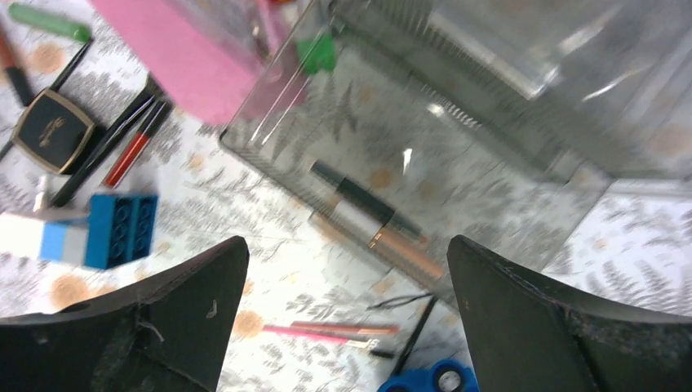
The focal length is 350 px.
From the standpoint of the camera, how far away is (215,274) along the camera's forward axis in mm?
113

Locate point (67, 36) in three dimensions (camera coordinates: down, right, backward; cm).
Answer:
(-15.8, -27.2, -33.7)

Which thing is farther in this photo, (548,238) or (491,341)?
(548,238)

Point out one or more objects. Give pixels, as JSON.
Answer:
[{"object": "clear plastic box", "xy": [506, 98]}]

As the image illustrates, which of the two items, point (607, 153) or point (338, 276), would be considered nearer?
point (607, 153)

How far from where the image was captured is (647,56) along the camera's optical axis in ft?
0.570

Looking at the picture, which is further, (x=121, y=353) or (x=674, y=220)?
(x=674, y=220)

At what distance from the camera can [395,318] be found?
34.6cm

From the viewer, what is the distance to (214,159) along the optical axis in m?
0.347

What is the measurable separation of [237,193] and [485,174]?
0.791 ft

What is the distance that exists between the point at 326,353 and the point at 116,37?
377mm

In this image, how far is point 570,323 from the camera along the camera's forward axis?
0.067 metres

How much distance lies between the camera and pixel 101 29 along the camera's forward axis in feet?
1.135

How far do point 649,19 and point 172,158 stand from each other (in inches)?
14.63

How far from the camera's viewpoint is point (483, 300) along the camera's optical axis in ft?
0.363

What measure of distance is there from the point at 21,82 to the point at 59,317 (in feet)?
1.343

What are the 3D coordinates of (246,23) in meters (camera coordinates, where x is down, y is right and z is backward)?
(-0.121, -0.070, -0.240)

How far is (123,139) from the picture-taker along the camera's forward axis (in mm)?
348
